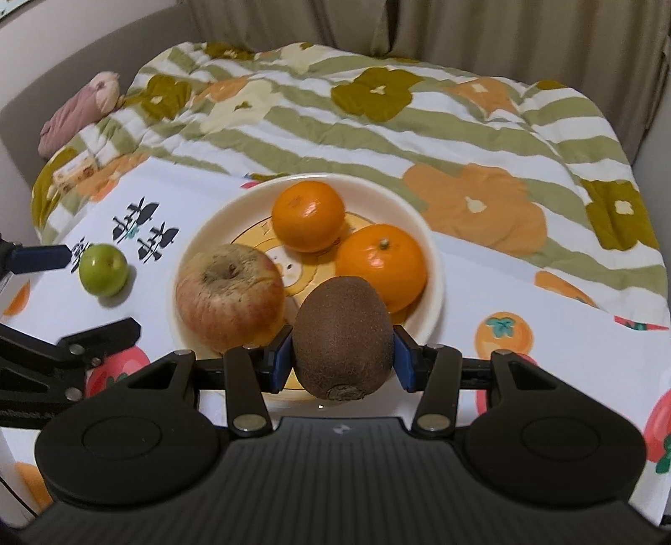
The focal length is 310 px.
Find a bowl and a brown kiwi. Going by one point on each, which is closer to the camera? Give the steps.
Bowl: pixel (243, 222), depth ≈ 27.0 cm
Brown kiwi: pixel (343, 332), depth ≈ 11.8 cm
Compare the depths: 11.8 < 27.0
Answer: brown kiwi
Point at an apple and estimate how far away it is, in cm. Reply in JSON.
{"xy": [103, 266], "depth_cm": 22.6}
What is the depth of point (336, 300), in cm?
12.8
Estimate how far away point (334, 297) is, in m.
0.13
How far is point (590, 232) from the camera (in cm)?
44.8
